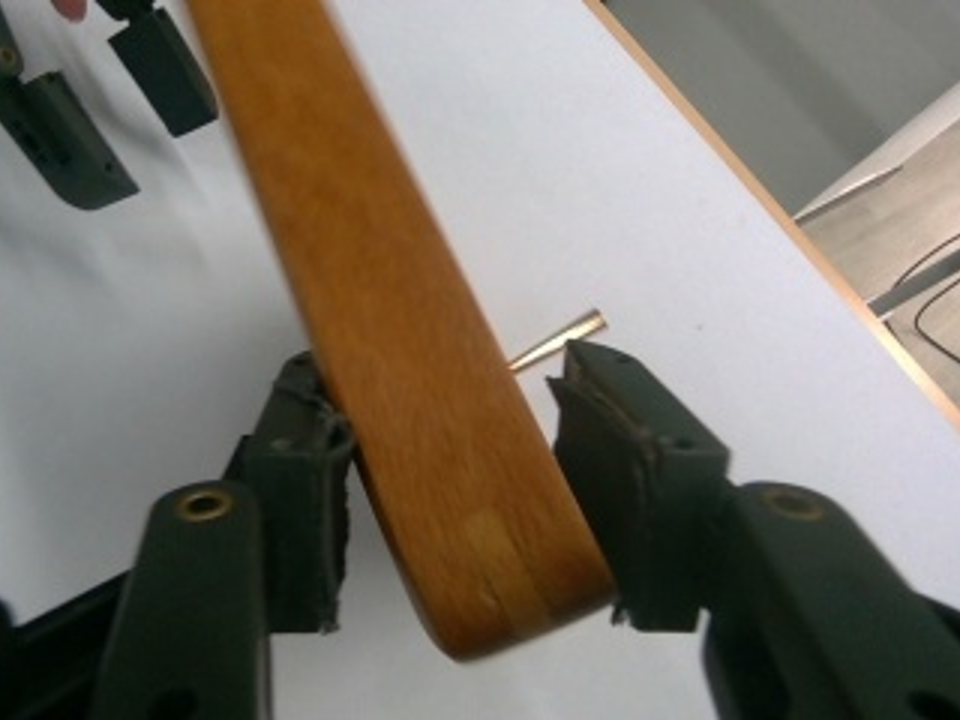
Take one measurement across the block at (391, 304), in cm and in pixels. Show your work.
Actual span: about 2.3 cm
Edge pixels: (312, 340), (460, 273)
Span in the image = sqrt((460 - 312)^2 + (340 - 273)^2) = 162 px
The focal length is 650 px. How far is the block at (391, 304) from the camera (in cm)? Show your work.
Distance = focal length * actual span / span in the image = 650 * 2.3 / 162 = 9.2 cm
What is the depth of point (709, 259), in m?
0.357
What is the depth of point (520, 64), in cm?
38.6
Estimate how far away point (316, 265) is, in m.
0.093
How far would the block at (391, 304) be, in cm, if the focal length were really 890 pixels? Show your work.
Distance = focal length * actual span / span in the image = 890 * 2.3 / 162 = 12.6 cm
